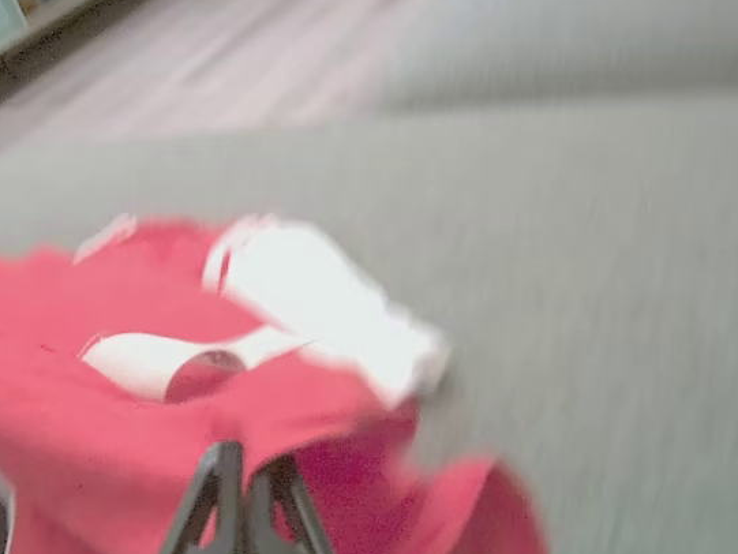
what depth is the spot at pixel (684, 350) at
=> 197 mm
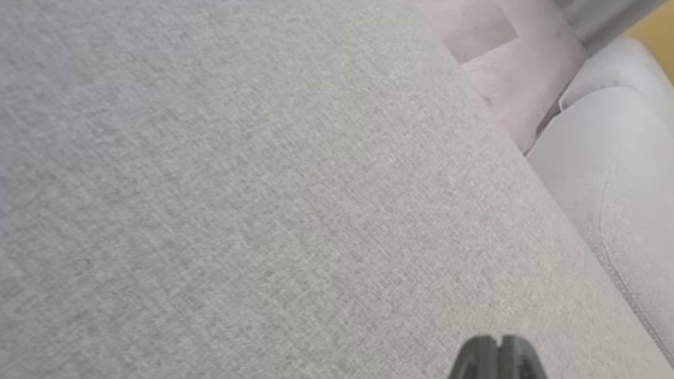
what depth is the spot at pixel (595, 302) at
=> 353 mm
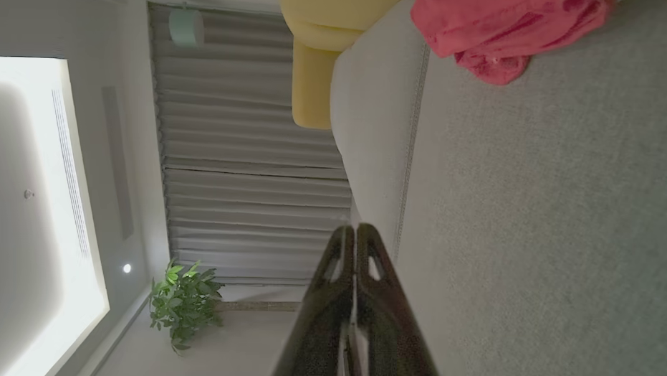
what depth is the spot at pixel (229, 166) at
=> 3806 mm
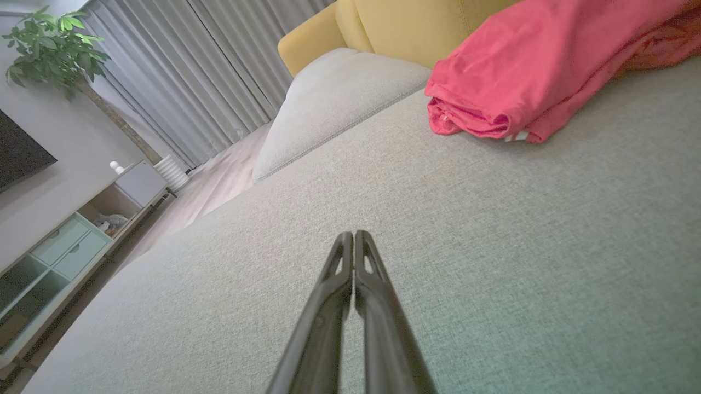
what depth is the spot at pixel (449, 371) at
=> 138 mm
